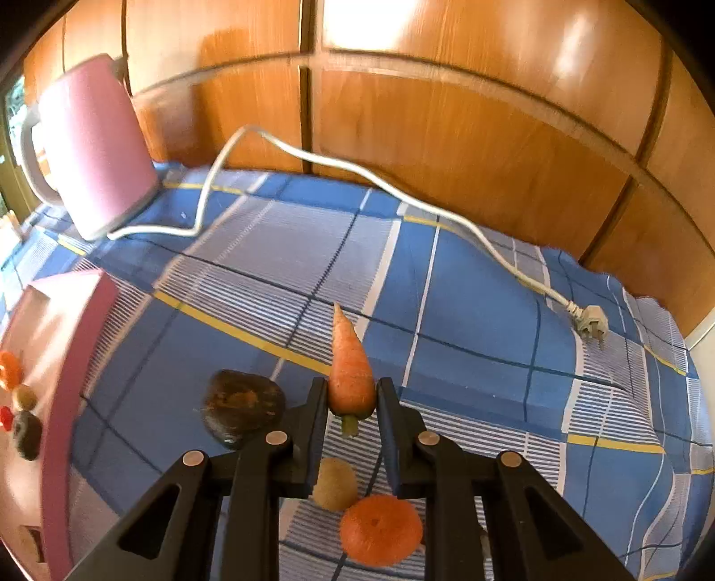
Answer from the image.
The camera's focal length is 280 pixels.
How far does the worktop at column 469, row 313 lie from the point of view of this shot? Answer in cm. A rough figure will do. Around 19 centimeters.
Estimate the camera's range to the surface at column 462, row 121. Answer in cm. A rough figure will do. Around 21 centimeters.
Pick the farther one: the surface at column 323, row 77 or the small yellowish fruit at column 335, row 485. The surface at column 323, row 77.
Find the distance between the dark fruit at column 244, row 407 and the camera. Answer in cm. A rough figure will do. Around 13 centimeters.
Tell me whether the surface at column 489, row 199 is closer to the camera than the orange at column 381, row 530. No.
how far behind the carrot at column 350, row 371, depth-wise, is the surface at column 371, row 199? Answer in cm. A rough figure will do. Around 15 centimeters.
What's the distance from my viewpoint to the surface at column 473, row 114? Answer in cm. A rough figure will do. Around 20 centimeters.
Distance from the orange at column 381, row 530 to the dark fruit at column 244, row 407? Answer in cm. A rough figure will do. Around 9 centimeters.
